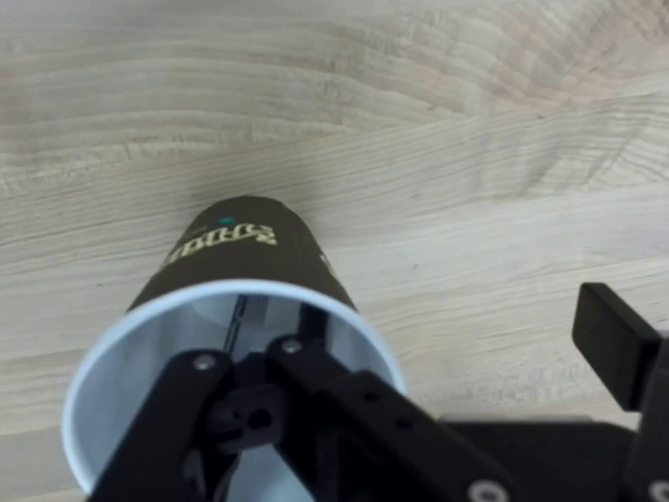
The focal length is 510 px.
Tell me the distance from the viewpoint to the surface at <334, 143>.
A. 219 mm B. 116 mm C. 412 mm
A.
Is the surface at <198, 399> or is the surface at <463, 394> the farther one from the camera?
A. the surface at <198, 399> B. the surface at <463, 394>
B.
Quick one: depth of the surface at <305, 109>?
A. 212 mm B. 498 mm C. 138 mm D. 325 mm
A.
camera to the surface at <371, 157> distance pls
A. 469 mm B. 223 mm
B.
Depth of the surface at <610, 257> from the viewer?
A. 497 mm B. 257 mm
B.
